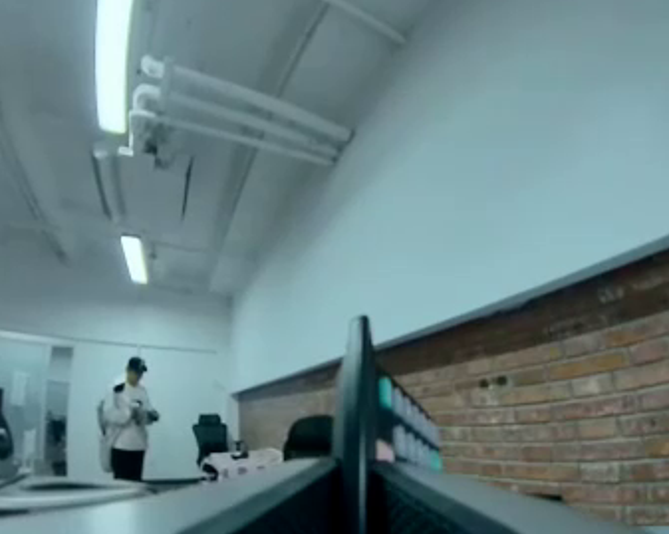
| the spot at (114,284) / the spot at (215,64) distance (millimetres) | 3660 |
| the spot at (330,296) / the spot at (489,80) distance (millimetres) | 1284 |
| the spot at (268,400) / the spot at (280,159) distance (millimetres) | 2304 |
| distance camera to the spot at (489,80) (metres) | 0.944 |
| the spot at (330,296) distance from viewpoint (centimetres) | 169.3 |
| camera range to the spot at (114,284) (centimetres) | 397.8 |
